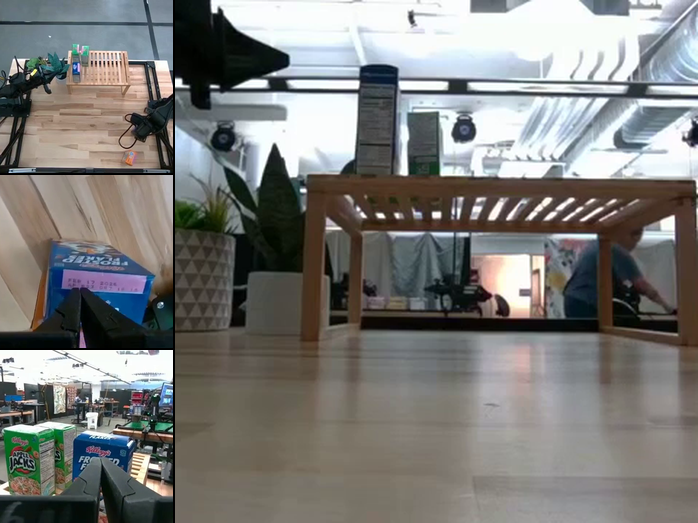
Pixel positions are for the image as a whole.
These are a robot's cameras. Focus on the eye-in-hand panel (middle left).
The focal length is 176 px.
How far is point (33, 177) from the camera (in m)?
0.202
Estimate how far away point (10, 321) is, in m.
0.258
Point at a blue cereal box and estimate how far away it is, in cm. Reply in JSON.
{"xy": [96, 275], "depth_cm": 10.9}
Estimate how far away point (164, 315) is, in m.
0.238
